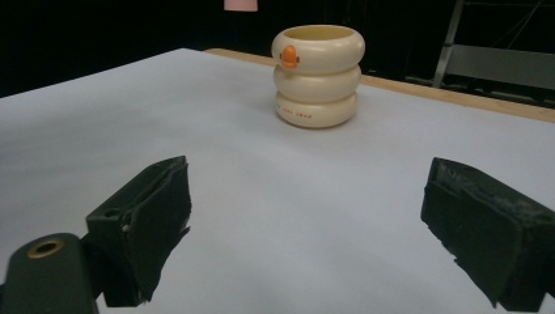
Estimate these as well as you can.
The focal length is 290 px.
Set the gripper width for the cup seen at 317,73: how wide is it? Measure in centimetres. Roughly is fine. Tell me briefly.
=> The real-world width of the cup seen at 317,73 is close to 9 cm.
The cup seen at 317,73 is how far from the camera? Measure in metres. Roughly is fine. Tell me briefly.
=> The camera is separated from the cup seen at 317,73 by 0.29 m.
